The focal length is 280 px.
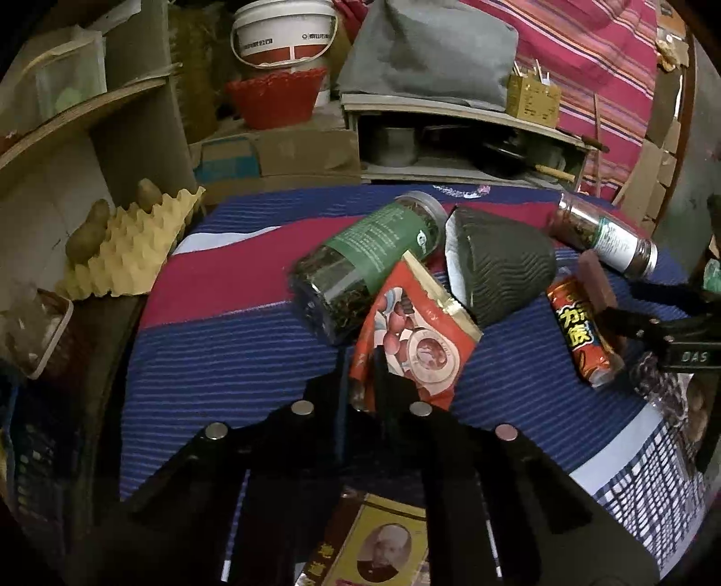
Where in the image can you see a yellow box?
(378, 541)

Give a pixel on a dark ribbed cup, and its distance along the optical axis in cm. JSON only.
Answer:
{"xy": [500, 266], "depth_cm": 16.8}

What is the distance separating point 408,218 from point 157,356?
21.5cm

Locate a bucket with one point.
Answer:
[283,35]

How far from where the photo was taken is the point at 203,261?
226 millimetres

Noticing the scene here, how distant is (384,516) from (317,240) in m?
0.214

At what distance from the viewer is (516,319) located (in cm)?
19.2

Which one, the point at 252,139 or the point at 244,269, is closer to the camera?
the point at 244,269

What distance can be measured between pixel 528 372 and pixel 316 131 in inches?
20.19

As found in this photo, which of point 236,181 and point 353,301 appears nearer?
point 353,301

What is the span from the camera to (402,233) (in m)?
0.184

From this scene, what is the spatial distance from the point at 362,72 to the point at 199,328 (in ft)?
2.611

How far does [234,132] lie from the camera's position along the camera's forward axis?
504 millimetres

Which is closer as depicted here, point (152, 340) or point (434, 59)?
point (152, 340)

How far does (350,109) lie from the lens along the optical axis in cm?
53.8

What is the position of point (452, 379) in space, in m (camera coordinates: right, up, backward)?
(0.049, -0.049, -0.139)

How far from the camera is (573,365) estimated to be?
6.25 inches

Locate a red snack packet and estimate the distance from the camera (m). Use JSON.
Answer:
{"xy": [418, 333], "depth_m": 0.143}

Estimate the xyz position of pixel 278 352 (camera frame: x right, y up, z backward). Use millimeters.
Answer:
(-54, -43, -176)

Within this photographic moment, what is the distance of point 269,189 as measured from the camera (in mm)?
530

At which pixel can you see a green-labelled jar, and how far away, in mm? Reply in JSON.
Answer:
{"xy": [365, 261], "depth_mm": 164}

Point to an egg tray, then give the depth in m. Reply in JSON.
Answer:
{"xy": [131, 243], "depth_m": 0.367}

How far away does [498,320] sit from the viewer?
0.616 feet
